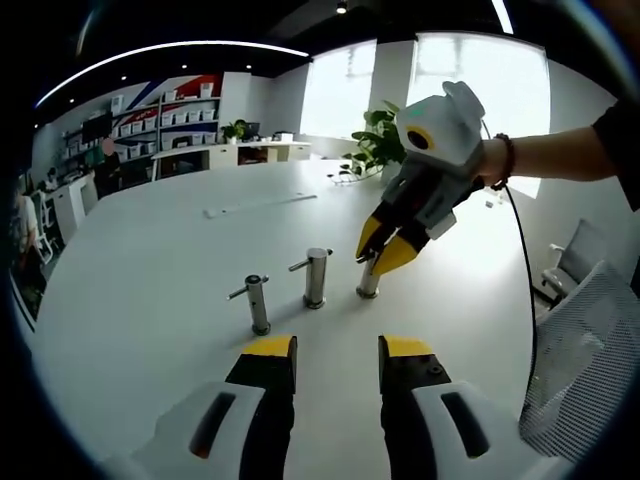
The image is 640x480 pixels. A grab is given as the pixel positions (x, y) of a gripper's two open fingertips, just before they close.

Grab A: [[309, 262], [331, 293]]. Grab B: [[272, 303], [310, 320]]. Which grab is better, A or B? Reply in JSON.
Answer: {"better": "A", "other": "misses"}

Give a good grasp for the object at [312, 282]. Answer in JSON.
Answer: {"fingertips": [[300, 271], [333, 282]]}

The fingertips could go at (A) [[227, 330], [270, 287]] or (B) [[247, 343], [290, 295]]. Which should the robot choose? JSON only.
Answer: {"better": "A", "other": "slips"}

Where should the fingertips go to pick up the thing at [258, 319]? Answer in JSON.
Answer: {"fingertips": [[237, 298], [276, 319]]}

